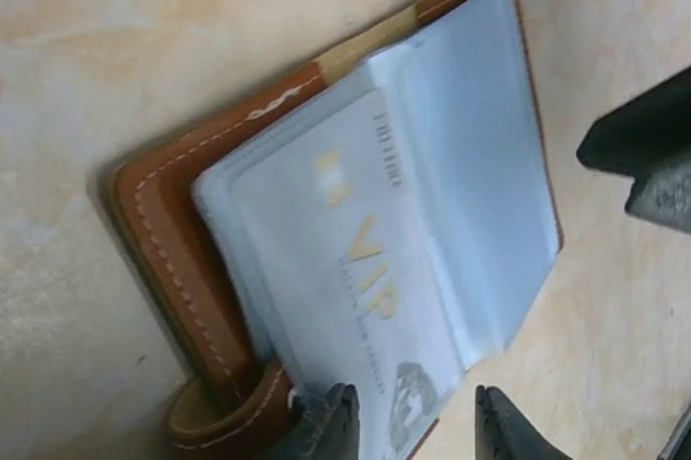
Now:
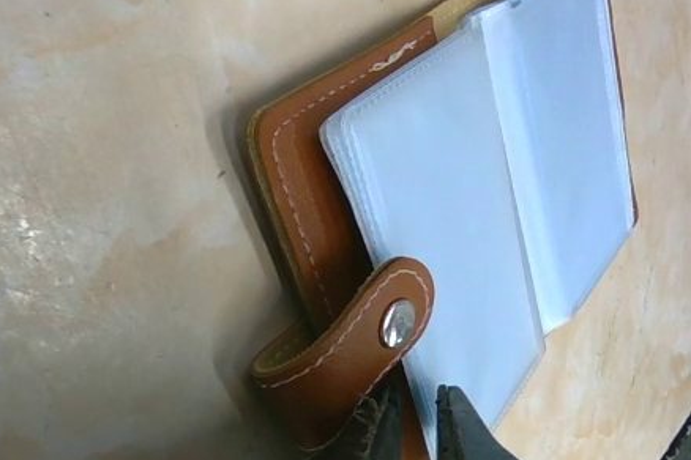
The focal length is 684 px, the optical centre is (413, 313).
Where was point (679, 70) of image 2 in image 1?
hidden
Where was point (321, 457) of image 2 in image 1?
on the gripper
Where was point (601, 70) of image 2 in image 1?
[526, 188]
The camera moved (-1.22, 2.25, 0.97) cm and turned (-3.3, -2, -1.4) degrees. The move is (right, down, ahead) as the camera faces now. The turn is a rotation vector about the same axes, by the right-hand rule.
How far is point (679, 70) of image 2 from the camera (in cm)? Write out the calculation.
Match in image 1: hidden, so can't triangulate
Depth ≈ 30.5 cm
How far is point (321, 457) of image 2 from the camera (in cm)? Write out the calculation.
Match in image 1: it moves with the camera, so can't triangulate
Depth ≈ 10.1 cm
